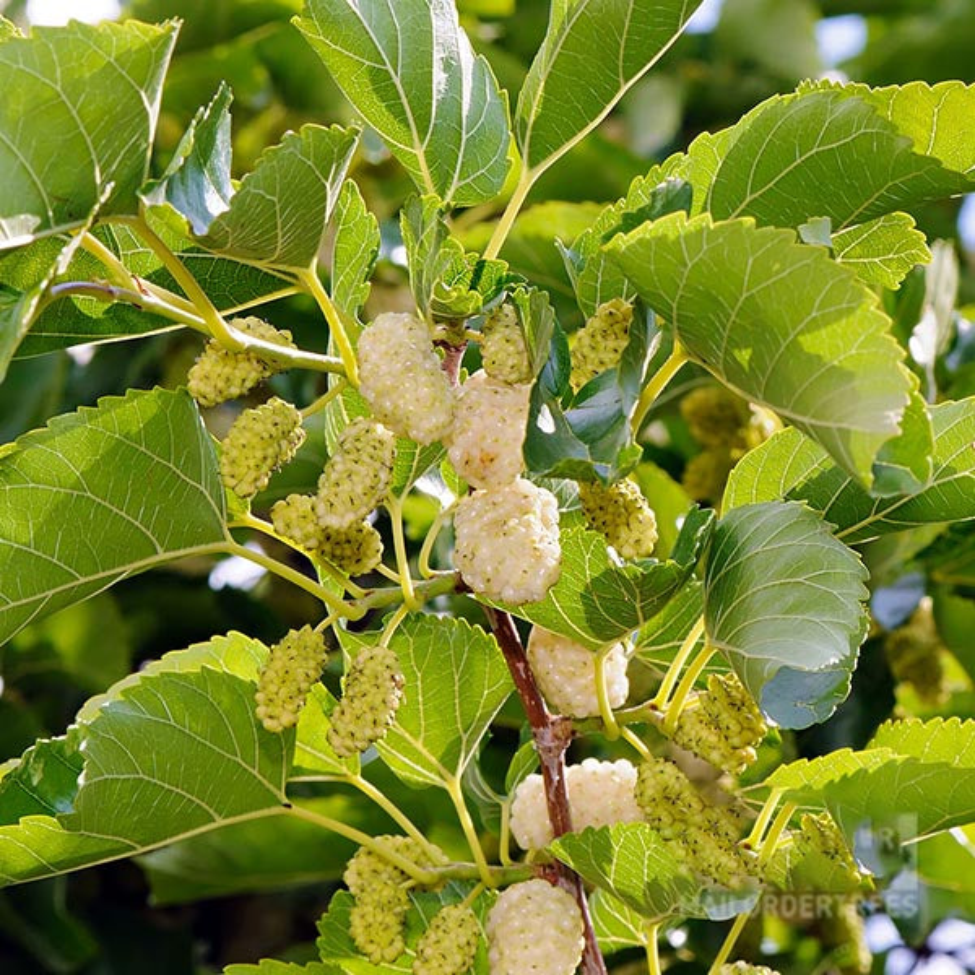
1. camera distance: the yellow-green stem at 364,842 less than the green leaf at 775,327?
no
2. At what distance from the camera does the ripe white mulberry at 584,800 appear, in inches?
16.3 in
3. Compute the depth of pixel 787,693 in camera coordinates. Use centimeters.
36.9 cm
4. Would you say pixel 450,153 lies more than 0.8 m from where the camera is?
no
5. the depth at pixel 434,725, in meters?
0.435 m
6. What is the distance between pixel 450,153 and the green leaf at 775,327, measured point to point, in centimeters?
8.3 cm
